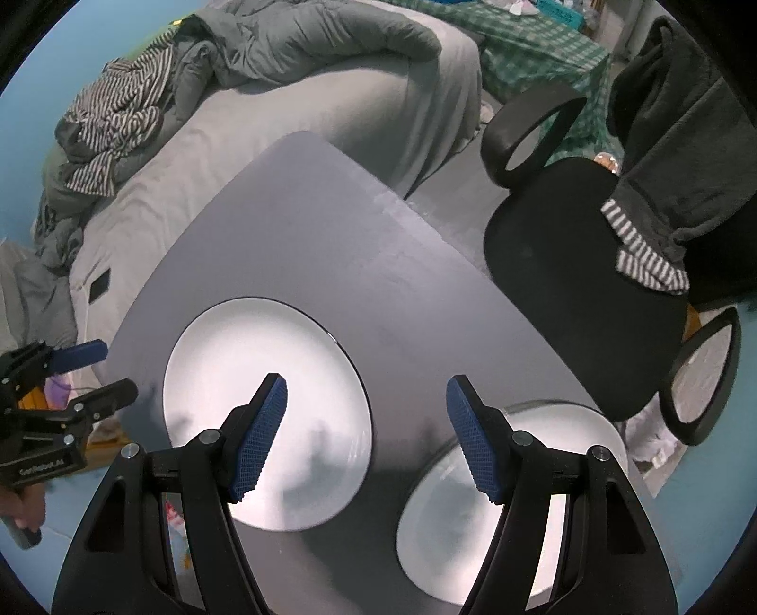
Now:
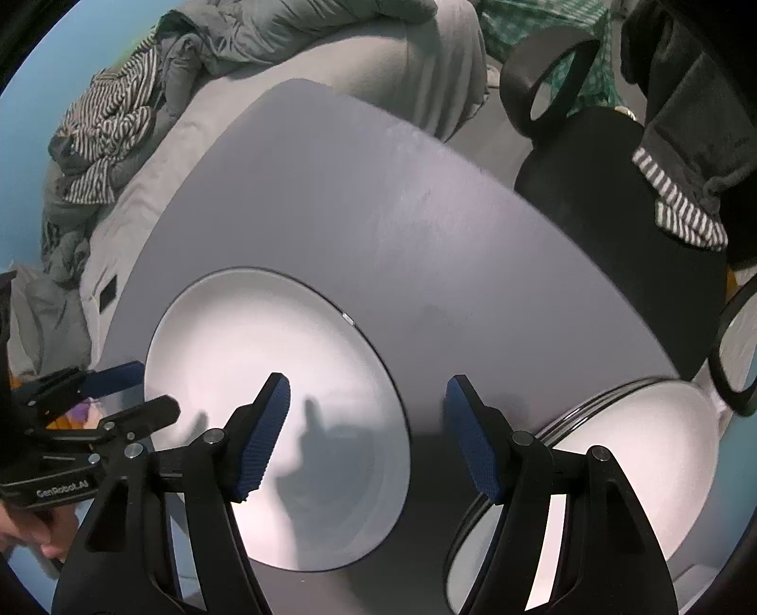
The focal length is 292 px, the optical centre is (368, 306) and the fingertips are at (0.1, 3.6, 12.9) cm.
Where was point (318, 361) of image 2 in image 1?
[305, 369]
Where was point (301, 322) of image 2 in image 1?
[293, 337]
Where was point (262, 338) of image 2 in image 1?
[261, 349]
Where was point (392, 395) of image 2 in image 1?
[363, 404]
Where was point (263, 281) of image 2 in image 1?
[264, 306]
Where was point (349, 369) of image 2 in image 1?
[330, 378]
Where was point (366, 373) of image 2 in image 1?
[344, 383]
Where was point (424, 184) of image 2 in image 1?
[399, 244]
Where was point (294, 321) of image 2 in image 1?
[287, 335]
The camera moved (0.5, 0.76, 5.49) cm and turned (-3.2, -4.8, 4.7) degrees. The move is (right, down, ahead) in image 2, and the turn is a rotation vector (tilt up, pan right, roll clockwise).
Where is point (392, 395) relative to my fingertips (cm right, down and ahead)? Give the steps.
In image 1: (363, 404)
Lens distortion: small
Corrected for the turn = (363, 404) rotated by (3.2, 4.8, -4.7) degrees = (395, 386)
Shift in y = 386 - 395 = -9 px, too small to triangulate
Estimated depth ~ 11.4 cm
Right of the camera = (x - centre x) * depth / focal length = (392 - 368) * 11.4 / 292 = 0.9 cm
Down from the camera = (y - centre y) * depth / focal length = (395 - 306) * 11.4 / 292 = 3.5 cm
Offset = (right, down, depth) - fingertips = (0.9, 3.5, 11.4) - (0.1, 3.6, 12.9) = (0.8, -0.1, -1.5) cm
Is that point where the fingertips would close? yes
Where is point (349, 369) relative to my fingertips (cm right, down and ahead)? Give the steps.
In image 1: (330, 378)
Lens distortion: too large to triangulate
Estimated depth ~ 13.5 cm
Right of the camera = (x - centre x) * depth / focal length = (349 - 368) * 13.5 / 292 = -0.9 cm
Down from the camera = (y - centre y) * depth / focal length = (369 - 306) * 13.5 / 292 = 2.9 cm
Offset = (right, down, depth) - fingertips = (-0.9, 2.9, 13.5) - (0.1, 3.6, 12.9) = (-1.0, -0.7, 0.6) cm
Is that point where the fingertips would close? maybe
